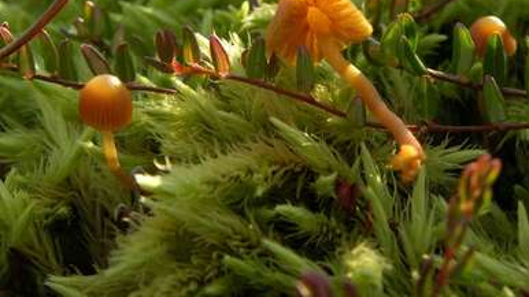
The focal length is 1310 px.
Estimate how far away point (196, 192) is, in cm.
18.4
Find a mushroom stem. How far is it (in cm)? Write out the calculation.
Location: (367, 95)
Opposite edges: (320, 39), (422, 158)
Apparent span = √((422 − 320)² + (158 − 39)²) = 157 px
True span ≈ 2.3 cm
Distance from the camera = focal length × true span / apparent span = 1310 × 2.3 / 157 = 19.2 cm
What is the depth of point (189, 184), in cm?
18.3
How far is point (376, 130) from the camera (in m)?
0.197
